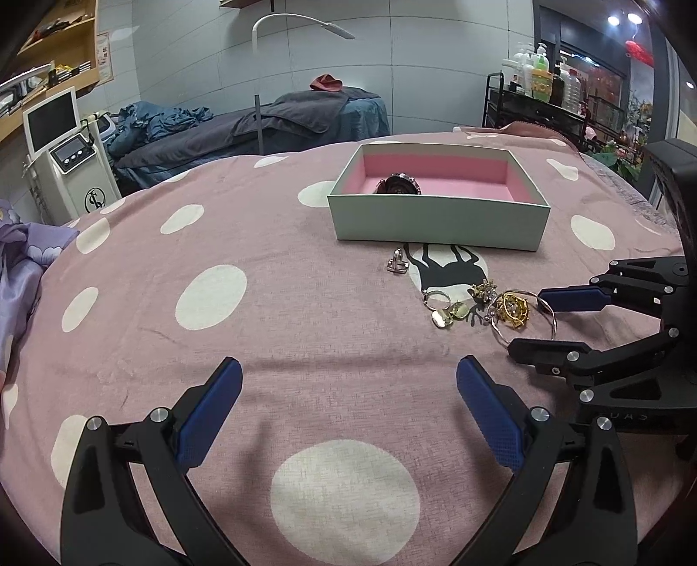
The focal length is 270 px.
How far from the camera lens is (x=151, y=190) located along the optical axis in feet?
1.239

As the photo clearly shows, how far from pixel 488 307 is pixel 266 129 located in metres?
0.869

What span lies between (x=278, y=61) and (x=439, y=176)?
1.552m

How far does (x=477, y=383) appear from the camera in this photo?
3.54 inches

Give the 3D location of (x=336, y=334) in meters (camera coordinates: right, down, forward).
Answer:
(-0.007, 0.034, 0.171)

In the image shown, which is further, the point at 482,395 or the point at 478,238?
the point at 478,238

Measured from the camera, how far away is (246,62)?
120.1 centimetres

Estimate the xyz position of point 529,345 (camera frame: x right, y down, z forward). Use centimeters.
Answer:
(10.5, 3.7, 12.6)

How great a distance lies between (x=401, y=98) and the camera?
1.156m

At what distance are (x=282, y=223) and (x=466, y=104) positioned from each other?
4.368 ft

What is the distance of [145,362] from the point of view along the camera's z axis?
153 mm

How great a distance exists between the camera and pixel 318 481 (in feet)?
0.327

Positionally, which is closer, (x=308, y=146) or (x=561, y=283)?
(x=561, y=283)

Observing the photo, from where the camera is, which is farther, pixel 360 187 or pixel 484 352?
pixel 360 187

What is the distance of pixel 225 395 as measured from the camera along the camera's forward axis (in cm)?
9.2

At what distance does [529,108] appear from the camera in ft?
1.981

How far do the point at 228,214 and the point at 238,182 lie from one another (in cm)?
10.5

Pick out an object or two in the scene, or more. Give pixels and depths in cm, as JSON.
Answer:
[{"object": "pale green box", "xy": [436, 220], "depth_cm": 21.6}, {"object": "watch", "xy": [399, 185], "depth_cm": 26.6}]
